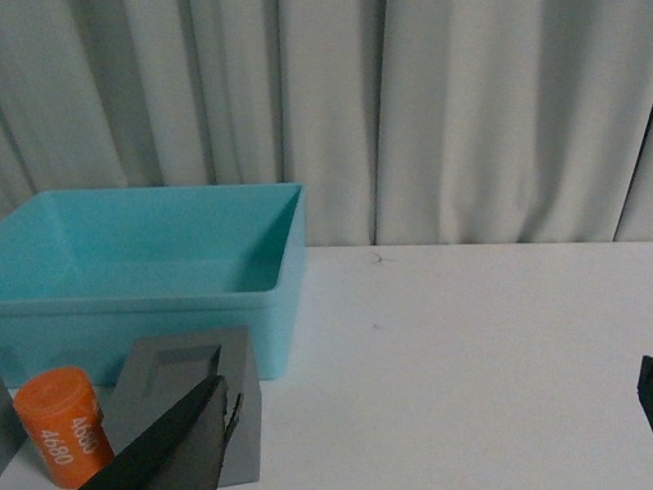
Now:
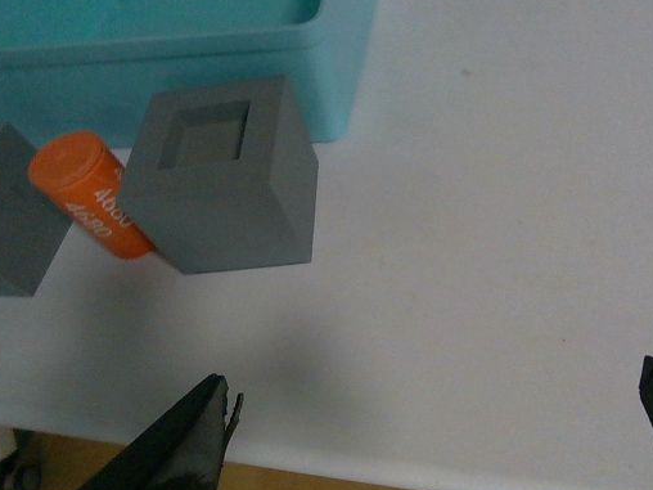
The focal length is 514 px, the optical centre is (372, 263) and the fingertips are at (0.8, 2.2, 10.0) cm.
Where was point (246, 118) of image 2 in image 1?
[213, 359]
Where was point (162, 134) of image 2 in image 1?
[145, 369]
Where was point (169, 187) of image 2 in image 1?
[146, 413]
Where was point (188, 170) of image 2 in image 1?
[161, 399]
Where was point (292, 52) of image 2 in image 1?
[254, 310]
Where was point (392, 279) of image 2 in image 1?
out of view
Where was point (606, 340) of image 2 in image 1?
out of view
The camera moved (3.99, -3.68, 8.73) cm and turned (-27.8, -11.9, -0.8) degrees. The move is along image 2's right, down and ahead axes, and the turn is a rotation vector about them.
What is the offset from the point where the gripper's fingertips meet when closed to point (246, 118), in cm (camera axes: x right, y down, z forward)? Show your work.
Same point in image 1: (213, 359)
Lens distortion: small
Corrected for the turn = (213, 359) rotated by (27.8, 11.9, 0.8) degrees = (324, 103)
Parallax in x = 324 − 246 = 78 px
Pixels from centre = 324 − 372 = -48 px
Depth = (focal length × move right − pixels from centre × move ahead) ÷ parallax = (514 × 3.99 − (-48) × 8.73) ÷ 78 = (2050.86 − (-419.04)) ÷ 78 = 2469.9 ÷ 78 = 31.7 cm
Right of the camera = (x − centre x) × depth ÷ focal length = (246 − 372) × 31.7 ÷ 514 = -7.8 cm
Down from the camera = (y − centre y) × depth ÷ focal length = (118 − 263) × 31.7 ÷ 514 = -8.9 cm
Offset = (right, down, depth) − fingertips = (-7.8, -8.9, 31.7) − (0.8, 2.2, 10.0) = (-8.6, -11.1, 21.7) cm
If I closed now, would that point be between the fingertips? no
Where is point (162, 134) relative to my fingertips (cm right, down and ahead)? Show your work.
Same point in image 1: (145, 369)
Lens distortion: small
Corrected for the turn = (145, 369) rotated by (27.8, 11.9, 0.8) degrees = (262, 112)
Parallax in x = 262 − 162 = 100 px
Pixels from centre = 262 − 372 = -110 px
Depth = (focal length × move right − pixels from centre × move ahead) ÷ parallax = (514 × 3.99 − (-110) × 8.73) ÷ 100 = (2050.86 − (-960.3)) ÷ 100 = 3011.16 ÷ 100 = 30.1 cm
Right of the camera = (x − centre x) × depth ÷ focal length = (162 − 372) × 30.1 ÷ 514 = -12.3 cm
Down from the camera = (y − centre y) × depth ÷ focal length = (134 − 263) × 30.1 ÷ 514 = -7.6 cm
Offset = (right, down, depth) − fingertips = (-12.3, -7.6, 30.1) − (0.8, 2.2, 10.0) = (-13.1, -9.8, 20.1) cm
If I closed now, would that point be between the fingertips? no
